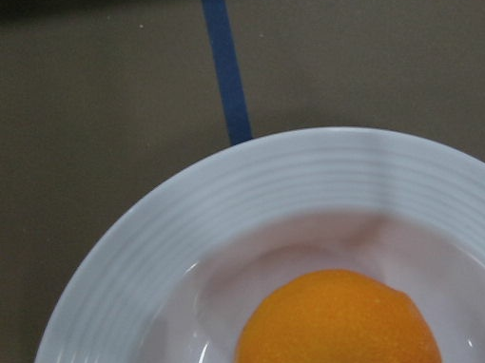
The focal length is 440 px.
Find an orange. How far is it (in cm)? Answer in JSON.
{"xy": [338, 345], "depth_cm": 14.5}
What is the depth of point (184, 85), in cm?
19.5
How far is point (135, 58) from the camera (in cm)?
19.4
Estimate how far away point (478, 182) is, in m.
0.165
